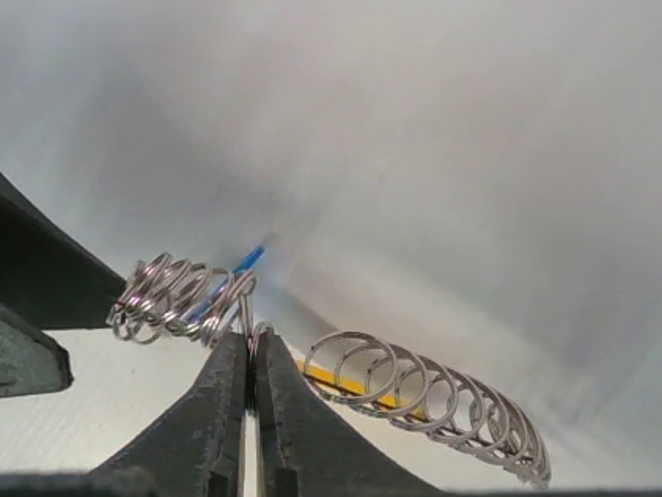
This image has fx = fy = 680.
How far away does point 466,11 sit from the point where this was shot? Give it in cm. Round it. 28 centimetres
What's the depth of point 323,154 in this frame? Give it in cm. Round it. 28 centimetres
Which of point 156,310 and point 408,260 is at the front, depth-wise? point 156,310
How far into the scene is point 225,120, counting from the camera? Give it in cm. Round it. 30 centimetres
